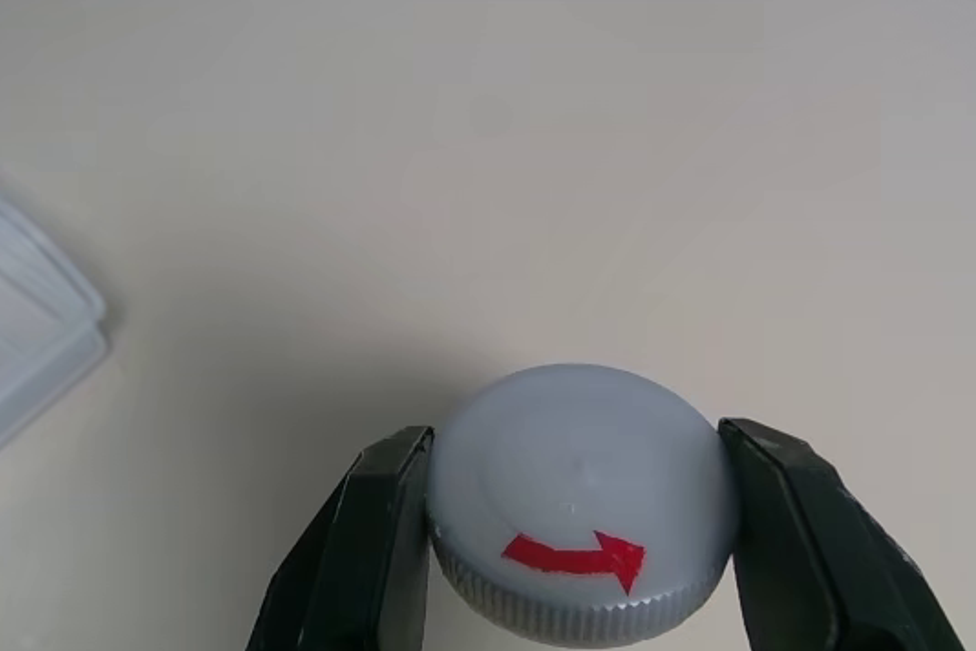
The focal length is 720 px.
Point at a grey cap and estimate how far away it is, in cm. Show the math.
Pixel: (582, 505)
Edge pixels: (426, 506), (737, 506)
Span in pixels = 737 − 426 = 311 px
Actual span ≈ 5.0 cm
Distance from the camera = focal length × actual span ÷ span in pixels = 720 × 5.0 ÷ 311 = 11.6 cm
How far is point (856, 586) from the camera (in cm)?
8.2
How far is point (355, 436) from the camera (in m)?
0.224
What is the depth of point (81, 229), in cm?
24.4
